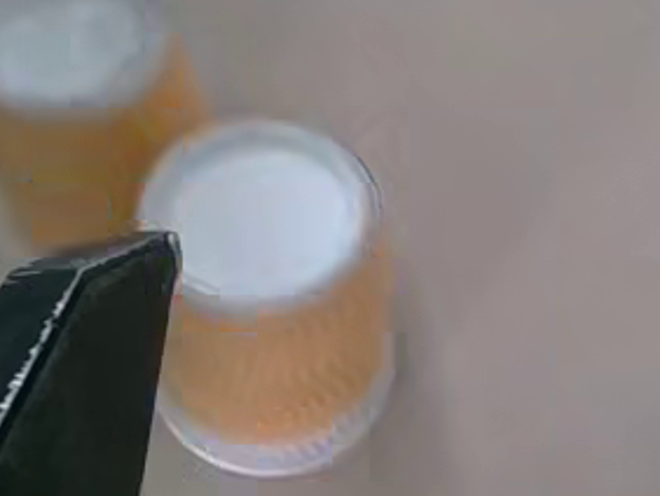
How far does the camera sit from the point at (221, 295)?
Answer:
7.7 in
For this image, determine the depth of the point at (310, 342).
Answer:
8.4 in
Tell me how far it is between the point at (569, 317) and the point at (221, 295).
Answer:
5.0 in
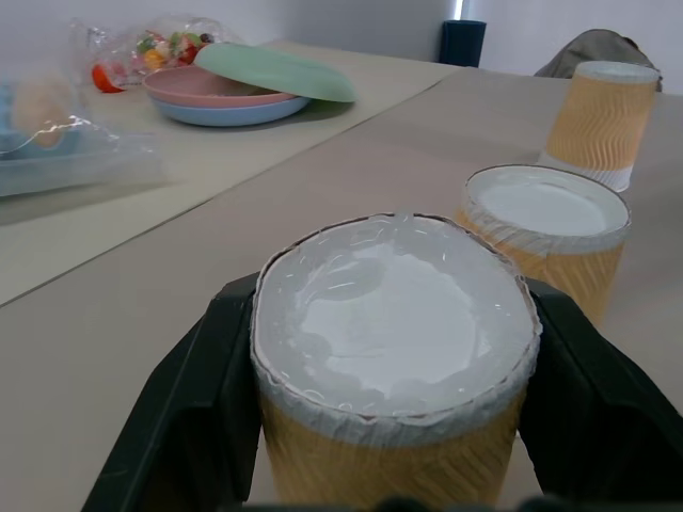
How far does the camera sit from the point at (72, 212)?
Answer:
11.3 in
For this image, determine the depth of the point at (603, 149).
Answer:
11.7 in
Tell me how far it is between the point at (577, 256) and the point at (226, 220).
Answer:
8.6 in
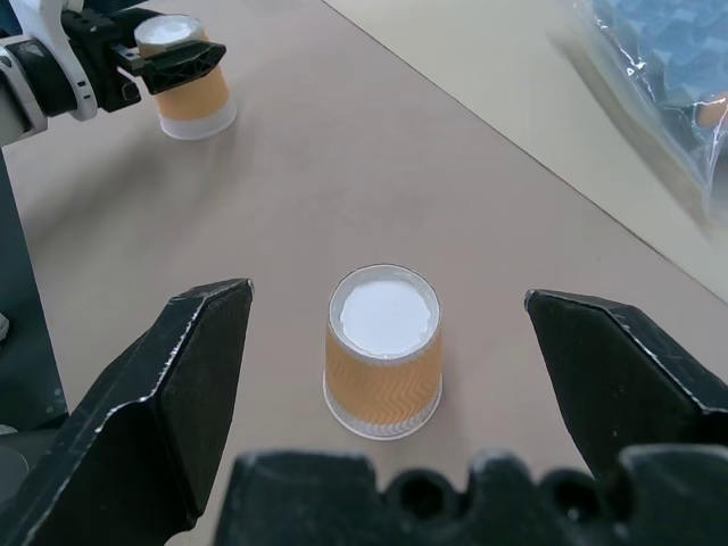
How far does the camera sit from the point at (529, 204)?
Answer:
13.8 in
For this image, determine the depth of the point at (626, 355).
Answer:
2.7 in
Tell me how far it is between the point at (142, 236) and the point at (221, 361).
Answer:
11.8 in
